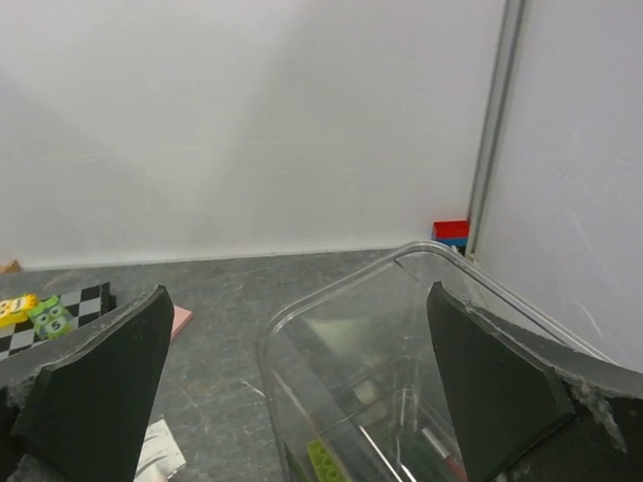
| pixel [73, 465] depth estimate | 8.4 cm |
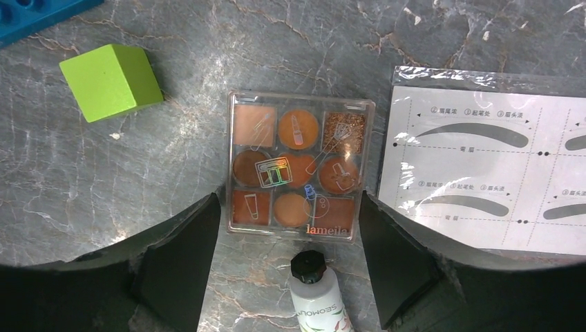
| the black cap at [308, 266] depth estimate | 14.6 cm |
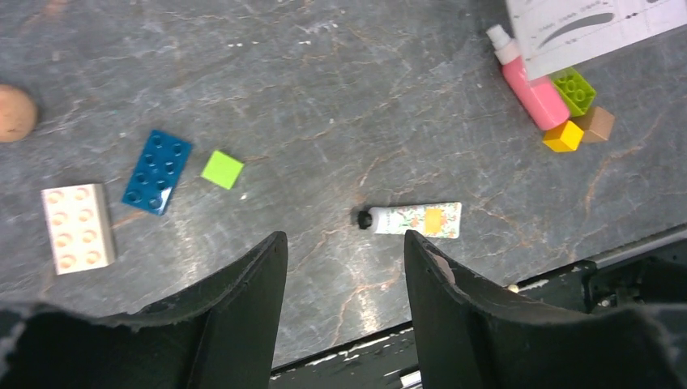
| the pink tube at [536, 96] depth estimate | 36.2 cm |
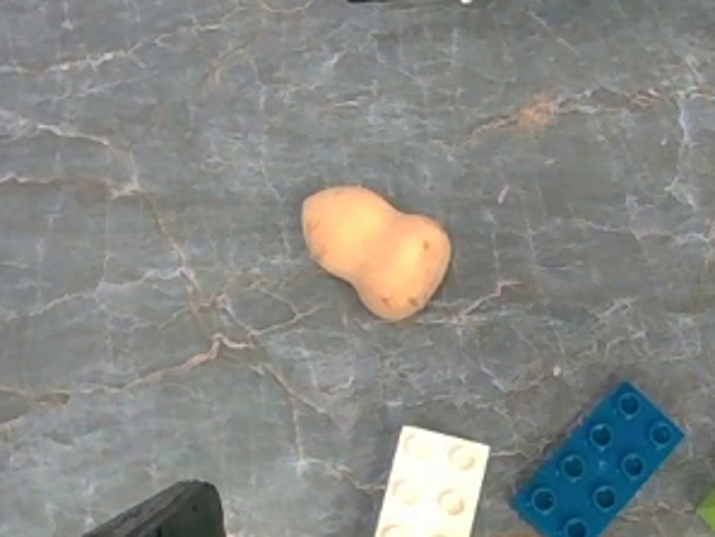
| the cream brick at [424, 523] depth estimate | 35.1 cm |
